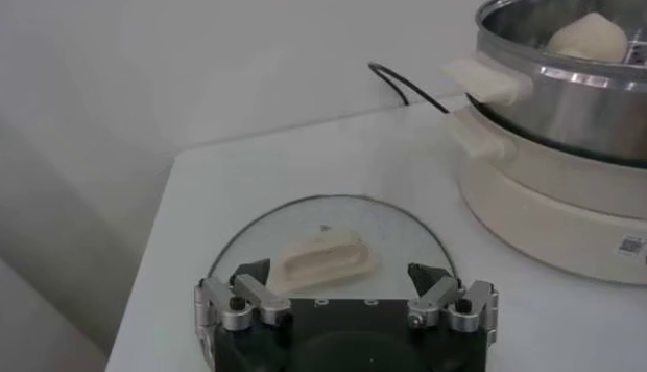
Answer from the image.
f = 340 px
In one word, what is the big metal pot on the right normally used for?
Cooking
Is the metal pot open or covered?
Open, with no lid on
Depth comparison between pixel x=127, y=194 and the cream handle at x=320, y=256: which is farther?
pixel x=127, y=194
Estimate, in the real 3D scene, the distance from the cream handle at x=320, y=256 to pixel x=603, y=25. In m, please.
0.391 meters
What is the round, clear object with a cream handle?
It is a glass lid.
